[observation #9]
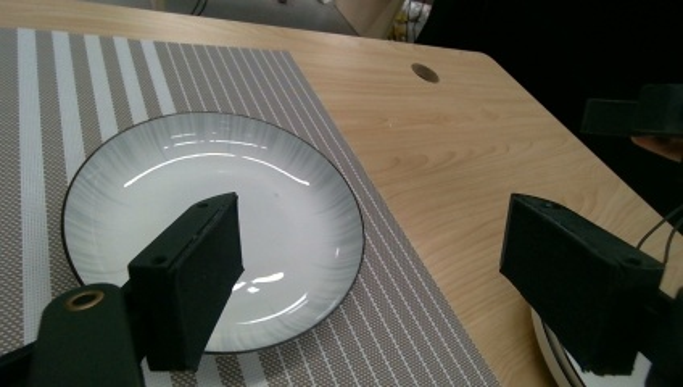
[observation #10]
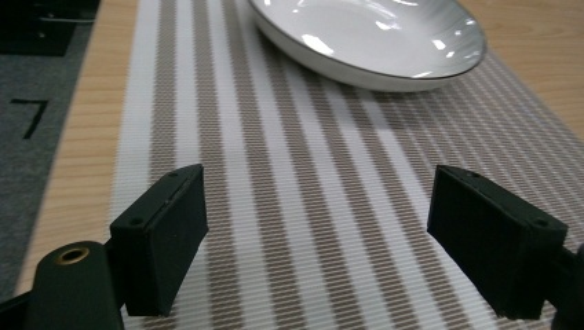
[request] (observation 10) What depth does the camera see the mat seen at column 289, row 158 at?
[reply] approximately 15.6 centimetres
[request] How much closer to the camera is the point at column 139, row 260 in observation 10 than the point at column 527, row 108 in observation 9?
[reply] 54.2 centimetres
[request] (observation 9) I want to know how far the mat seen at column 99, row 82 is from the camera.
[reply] approximately 28.4 centimetres
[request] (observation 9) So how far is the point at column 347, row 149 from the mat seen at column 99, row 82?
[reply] approximately 21.9 centimetres
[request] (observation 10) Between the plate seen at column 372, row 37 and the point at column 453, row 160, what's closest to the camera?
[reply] the point at column 453, row 160
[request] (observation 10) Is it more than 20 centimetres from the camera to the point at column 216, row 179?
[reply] no
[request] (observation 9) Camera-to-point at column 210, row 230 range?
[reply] approximately 7.4 centimetres
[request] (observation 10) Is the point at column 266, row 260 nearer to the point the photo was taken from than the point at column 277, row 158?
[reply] yes
